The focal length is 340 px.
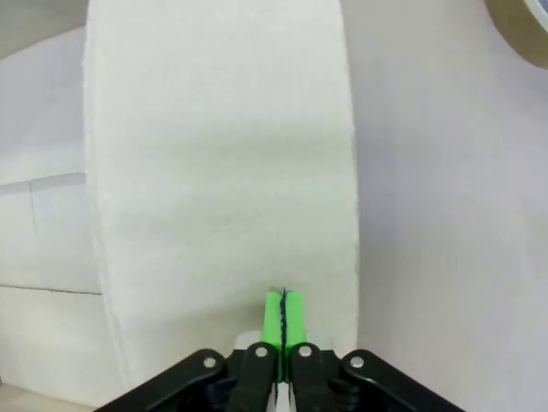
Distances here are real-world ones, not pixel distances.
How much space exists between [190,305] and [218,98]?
0.083 metres

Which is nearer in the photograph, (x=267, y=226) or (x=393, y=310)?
(x=267, y=226)

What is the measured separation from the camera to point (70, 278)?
0.782ft

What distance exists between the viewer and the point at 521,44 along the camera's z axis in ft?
0.653

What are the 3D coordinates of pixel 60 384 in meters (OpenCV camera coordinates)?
(-0.209, 0.174, 0.250)

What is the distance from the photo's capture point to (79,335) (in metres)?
0.243

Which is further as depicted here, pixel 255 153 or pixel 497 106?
pixel 497 106

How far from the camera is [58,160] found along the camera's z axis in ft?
0.750

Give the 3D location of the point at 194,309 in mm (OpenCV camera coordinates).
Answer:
(-33, 42, 132)

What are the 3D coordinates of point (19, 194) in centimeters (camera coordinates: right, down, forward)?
(-22.0, -1.2, 23.3)

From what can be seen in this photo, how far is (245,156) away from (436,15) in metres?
0.206

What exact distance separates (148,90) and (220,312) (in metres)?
0.094

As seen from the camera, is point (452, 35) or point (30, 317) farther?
point (30, 317)

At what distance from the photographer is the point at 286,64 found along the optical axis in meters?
0.125

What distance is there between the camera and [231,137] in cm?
12.6

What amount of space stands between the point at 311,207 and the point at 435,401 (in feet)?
0.278

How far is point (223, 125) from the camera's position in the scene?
0.126m

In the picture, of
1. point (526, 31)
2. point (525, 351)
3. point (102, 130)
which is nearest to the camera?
point (102, 130)

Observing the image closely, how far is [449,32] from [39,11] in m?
0.310

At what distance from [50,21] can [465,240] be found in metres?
0.364

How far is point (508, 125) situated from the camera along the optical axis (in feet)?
0.712

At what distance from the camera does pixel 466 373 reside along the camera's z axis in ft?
0.779

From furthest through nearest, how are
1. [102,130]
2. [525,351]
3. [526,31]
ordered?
[525,351], [526,31], [102,130]
